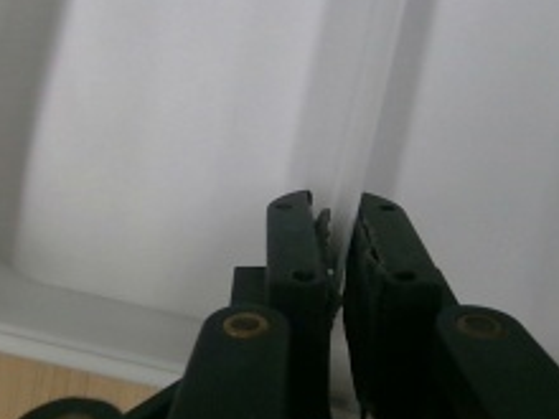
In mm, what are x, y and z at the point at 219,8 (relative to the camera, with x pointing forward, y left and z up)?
(192, 21, 70)

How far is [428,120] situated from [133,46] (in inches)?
4.23

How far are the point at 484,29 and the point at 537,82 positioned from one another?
0.027 meters

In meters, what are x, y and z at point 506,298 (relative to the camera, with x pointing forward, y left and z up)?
(0.200, -0.082, -0.032)

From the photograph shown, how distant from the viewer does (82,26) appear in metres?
0.193

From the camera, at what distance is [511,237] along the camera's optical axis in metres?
0.199

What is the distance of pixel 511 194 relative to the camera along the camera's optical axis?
0.199m

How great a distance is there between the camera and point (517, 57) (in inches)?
7.76

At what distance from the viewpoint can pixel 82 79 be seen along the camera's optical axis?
194 mm

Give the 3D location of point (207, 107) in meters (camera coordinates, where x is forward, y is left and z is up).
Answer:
(0.195, 0.026, 0.036)

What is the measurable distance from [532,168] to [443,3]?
0.067 m

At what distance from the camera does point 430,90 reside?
0.645 feet

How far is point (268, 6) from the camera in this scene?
0.629 feet

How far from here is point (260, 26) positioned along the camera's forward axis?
192 mm

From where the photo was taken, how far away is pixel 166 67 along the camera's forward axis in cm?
19.3
